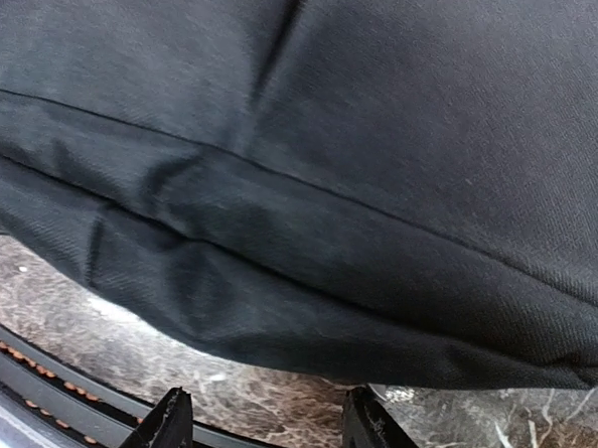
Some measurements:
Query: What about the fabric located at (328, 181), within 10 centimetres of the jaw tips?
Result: yes
